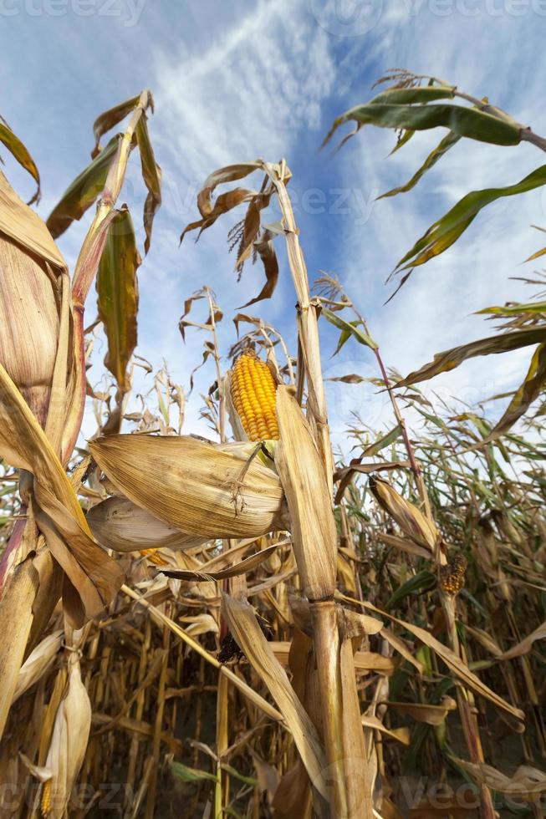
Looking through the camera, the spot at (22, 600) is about 34.1 centimeters away.
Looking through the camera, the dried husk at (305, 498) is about 44.7 centimeters away.
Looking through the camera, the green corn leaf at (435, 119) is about 67.3 centimeters away.
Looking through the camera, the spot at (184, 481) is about 43.2 centimeters away.
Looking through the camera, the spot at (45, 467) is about 36.5 centimeters away.
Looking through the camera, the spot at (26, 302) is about 39.0 centimeters away.
